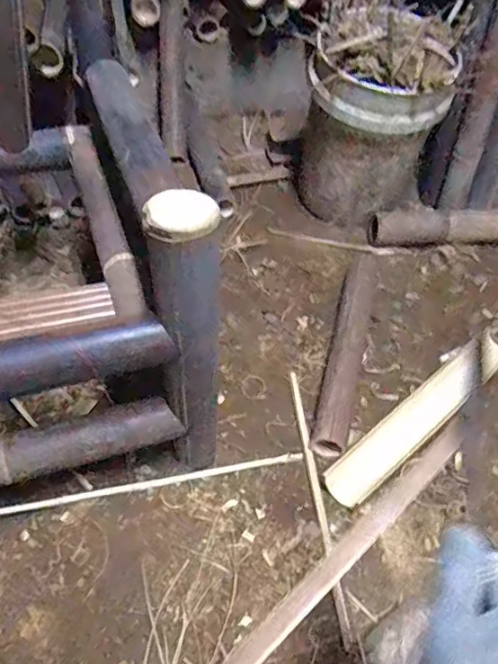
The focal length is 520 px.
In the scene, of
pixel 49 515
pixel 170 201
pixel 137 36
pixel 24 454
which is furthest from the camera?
pixel 137 36

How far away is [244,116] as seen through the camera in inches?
61.11

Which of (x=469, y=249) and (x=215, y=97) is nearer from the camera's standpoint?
(x=469, y=249)

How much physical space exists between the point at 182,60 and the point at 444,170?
2.532 feet

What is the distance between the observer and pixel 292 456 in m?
0.864

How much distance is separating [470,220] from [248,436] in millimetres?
804

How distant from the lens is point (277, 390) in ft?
3.146

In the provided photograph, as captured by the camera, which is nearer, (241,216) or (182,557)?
(182,557)

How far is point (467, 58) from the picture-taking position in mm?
1114

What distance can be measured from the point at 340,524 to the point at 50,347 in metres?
0.497

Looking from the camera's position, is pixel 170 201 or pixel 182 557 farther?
pixel 182 557

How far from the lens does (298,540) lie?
76.4cm

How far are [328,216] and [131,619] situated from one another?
0.949 m

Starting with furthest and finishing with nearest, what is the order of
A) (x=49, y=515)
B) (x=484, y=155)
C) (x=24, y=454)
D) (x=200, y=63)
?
(x=200, y=63) > (x=484, y=155) > (x=49, y=515) > (x=24, y=454)

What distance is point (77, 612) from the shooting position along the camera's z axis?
2.238 feet

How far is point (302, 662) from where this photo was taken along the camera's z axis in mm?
644

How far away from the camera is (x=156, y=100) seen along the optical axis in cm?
145.3

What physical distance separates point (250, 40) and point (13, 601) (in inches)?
58.75

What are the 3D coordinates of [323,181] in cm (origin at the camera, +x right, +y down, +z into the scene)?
(17.2, -34.5, 121.3)

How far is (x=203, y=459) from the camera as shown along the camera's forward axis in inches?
33.09

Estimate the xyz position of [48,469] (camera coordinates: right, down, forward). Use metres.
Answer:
(-0.270, 0.185, 0.695)

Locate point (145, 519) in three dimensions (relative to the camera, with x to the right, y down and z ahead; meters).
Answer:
(-0.155, 0.281, 0.765)

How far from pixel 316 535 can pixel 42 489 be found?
1.400ft
